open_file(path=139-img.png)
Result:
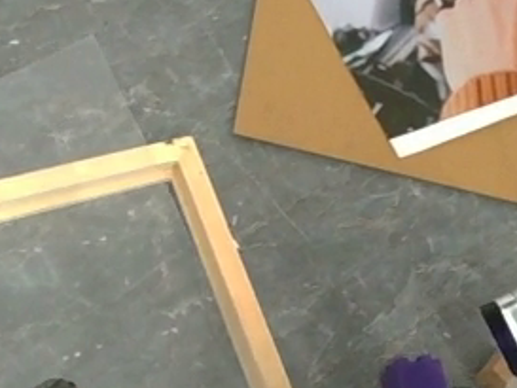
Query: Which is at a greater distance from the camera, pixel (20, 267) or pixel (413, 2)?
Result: pixel (413, 2)
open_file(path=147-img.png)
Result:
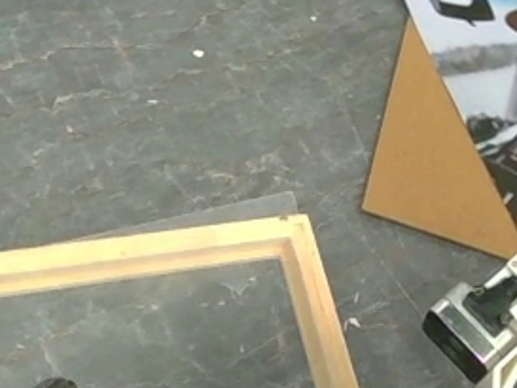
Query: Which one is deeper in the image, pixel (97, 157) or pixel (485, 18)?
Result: pixel (485, 18)
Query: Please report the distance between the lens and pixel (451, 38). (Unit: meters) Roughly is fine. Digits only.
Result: 0.65
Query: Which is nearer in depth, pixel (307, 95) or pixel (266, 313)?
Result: pixel (266, 313)
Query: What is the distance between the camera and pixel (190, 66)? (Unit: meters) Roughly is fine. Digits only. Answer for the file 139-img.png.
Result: 0.60
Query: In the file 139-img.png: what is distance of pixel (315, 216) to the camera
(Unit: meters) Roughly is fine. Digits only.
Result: 0.57
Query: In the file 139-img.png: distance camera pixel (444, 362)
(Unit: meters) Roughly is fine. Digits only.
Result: 0.54
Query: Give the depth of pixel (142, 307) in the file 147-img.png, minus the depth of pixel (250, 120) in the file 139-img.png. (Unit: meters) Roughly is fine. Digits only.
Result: -0.10
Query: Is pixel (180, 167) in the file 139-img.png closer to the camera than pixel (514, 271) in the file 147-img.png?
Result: no
